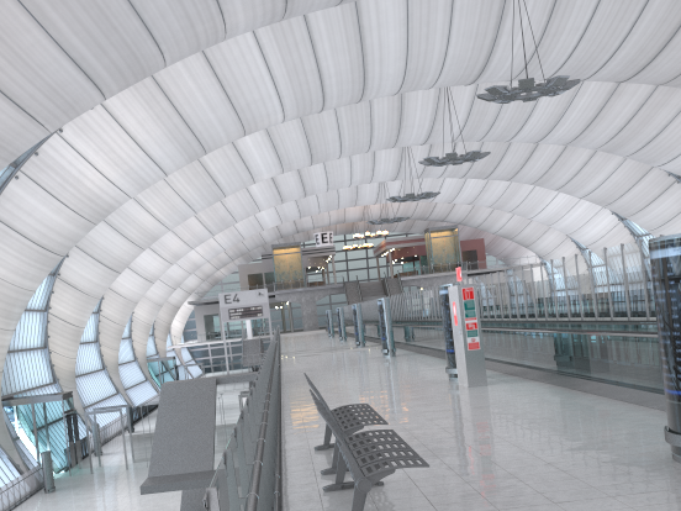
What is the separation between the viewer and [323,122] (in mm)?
64841

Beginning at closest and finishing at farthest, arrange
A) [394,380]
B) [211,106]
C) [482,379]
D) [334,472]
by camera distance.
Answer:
1. [334,472]
2. [482,379]
3. [394,380]
4. [211,106]

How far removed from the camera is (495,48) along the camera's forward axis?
4893 centimetres

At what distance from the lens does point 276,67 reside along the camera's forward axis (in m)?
46.5

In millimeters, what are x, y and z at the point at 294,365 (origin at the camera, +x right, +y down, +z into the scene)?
(-1523, 3636, 35815)

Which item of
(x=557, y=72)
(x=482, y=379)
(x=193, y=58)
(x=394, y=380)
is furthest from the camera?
(x=557, y=72)

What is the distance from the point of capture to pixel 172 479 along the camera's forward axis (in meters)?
26.7

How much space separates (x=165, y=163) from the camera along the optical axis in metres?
49.9

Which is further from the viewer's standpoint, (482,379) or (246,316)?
(246,316)

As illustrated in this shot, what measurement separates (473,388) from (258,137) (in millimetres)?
46777

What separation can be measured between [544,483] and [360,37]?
38913mm

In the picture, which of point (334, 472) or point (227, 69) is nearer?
point (334, 472)

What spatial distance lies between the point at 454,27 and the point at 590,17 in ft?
19.1

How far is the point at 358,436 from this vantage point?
9786 mm

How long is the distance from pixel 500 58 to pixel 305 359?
717 inches

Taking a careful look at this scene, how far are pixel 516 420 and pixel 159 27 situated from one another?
20809 millimetres

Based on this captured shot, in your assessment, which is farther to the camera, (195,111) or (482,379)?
(195,111)

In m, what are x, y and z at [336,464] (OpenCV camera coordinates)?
(-0.04, 2.04, 10.56)

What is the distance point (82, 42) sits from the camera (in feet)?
97.5

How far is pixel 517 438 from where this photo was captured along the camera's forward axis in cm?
1170

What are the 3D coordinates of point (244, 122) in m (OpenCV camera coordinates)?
(-4.36, -6.01, 50.11)

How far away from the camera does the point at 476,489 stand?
29.0ft

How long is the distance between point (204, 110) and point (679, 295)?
131ft
